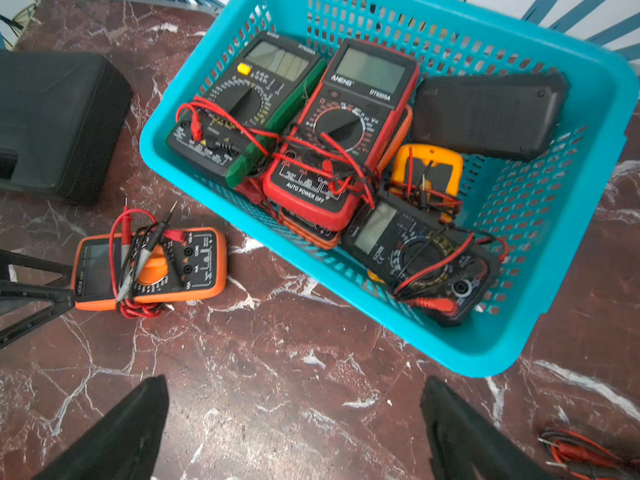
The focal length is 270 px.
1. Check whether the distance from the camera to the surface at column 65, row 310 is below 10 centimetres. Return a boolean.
false
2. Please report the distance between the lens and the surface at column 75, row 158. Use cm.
approx. 30.1 centimetres
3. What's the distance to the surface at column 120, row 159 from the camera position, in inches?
approx. 14.1 inches
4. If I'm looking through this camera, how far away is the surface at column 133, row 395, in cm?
approx. 7.6 centimetres
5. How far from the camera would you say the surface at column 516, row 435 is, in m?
approx. 0.278 metres
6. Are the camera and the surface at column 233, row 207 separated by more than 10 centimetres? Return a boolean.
true
